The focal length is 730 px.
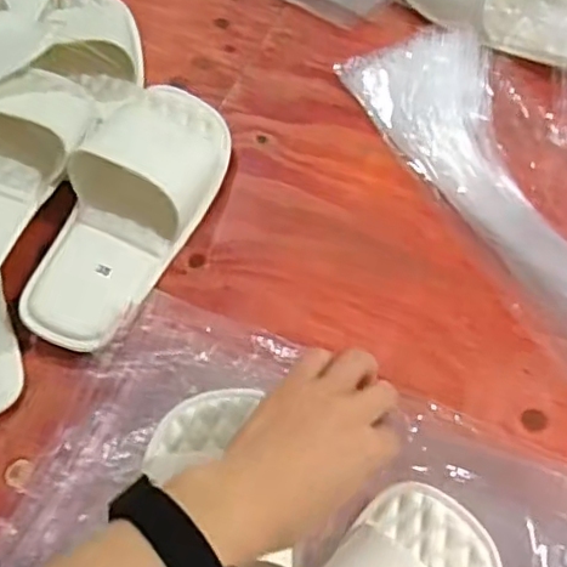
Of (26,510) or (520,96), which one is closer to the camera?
(26,510)

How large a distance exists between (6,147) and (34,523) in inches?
11.16

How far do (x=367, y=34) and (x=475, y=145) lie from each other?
0.170 meters

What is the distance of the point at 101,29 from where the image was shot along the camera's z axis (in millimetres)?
677

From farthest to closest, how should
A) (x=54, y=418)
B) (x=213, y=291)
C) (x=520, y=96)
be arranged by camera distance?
1. (x=520, y=96)
2. (x=213, y=291)
3. (x=54, y=418)

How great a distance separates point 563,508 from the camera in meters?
0.445

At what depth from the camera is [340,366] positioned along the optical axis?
1.399ft

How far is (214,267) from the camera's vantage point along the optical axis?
577 mm

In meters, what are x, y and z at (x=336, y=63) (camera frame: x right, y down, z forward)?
(0.050, -0.205, 0.678)

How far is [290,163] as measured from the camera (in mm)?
624

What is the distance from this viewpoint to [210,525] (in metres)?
0.330

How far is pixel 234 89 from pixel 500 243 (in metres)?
0.283

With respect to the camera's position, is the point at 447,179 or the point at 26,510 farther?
the point at 447,179

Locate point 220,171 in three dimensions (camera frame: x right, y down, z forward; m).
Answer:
(-0.052, -0.092, 0.606)

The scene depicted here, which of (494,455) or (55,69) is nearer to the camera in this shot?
(494,455)

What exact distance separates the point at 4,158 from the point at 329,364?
0.321 metres

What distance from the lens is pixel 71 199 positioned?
0.589 meters

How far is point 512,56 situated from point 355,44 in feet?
0.486

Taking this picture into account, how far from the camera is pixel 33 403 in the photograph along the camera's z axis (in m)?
0.524

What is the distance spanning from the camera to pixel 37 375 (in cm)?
53.5

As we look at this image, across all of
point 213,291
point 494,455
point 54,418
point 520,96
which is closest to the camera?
point 494,455

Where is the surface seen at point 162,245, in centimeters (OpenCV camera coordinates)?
(-9.5, -3.0, 58.0)

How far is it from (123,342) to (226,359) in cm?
7.5
